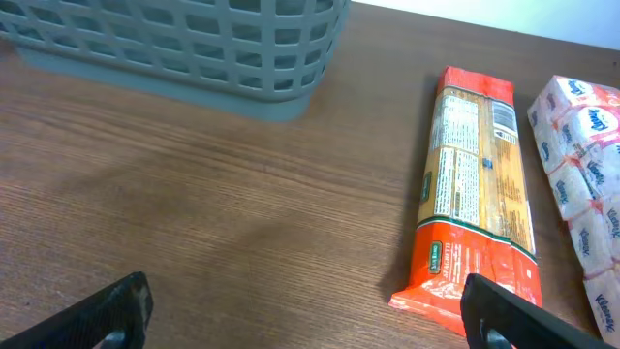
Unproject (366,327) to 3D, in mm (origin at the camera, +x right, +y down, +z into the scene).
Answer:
(39, 100, 203)

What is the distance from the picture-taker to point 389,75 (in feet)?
1.311

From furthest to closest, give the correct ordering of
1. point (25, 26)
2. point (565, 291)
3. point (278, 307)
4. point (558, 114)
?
point (558, 114) > point (25, 26) > point (565, 291) > point (278, 307)

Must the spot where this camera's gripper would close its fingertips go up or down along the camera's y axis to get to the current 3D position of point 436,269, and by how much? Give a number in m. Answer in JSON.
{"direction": "down", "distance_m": 0.026}

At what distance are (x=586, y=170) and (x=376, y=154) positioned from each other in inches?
6.85

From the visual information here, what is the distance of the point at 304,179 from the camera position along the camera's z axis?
10.92 inches

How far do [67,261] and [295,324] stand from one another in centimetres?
16.1

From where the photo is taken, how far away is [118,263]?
0.215 metres

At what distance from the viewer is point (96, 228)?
0.753ft

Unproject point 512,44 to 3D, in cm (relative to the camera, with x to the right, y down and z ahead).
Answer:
(32.4, -20.4, 49.1)

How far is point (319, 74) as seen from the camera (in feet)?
0.952

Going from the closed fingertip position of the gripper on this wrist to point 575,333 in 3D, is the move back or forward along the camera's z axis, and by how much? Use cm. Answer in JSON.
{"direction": "back", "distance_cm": 3.3}

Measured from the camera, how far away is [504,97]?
13.19 inches

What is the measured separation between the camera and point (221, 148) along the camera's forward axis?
292 millimetres

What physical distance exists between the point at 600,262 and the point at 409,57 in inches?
12.38

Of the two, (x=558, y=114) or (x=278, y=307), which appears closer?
(x=278, y=307)

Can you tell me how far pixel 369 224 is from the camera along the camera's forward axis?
0.254m

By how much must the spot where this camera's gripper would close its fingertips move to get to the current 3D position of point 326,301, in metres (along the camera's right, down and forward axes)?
(0.013, 0.052, 0.116)

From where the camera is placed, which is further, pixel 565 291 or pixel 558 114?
pixel 558 114

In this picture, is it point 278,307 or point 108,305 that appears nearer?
point 108,305

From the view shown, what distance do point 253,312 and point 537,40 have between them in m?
0.599

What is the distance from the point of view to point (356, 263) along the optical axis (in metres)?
0.231

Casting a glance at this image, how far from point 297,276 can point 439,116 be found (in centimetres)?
20.9

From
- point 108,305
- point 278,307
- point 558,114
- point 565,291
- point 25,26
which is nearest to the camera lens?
point 108,305

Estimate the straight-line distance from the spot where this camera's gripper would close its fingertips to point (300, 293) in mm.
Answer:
128

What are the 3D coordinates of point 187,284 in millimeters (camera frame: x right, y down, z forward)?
(-80, 75, 210)

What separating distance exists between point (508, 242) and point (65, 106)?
16.06 inches
